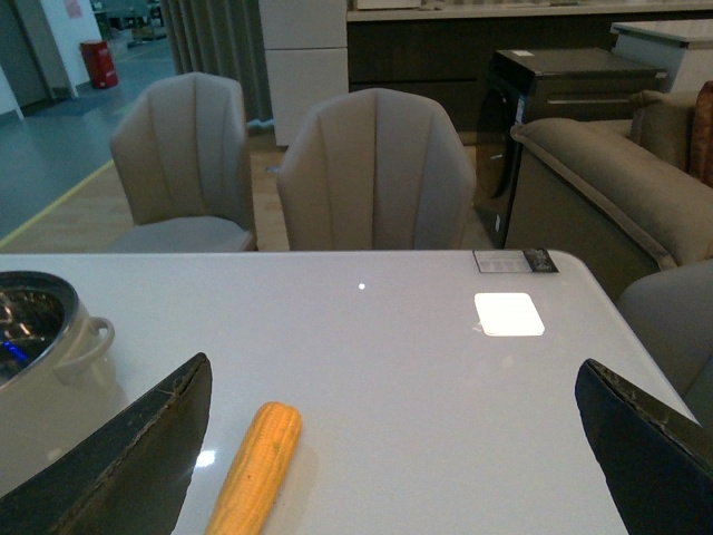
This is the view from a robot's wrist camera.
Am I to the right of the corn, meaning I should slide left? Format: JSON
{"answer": true}

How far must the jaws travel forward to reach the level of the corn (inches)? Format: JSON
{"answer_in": 7.1}

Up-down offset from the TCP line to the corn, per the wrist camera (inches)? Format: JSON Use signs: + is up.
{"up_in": -11.1}

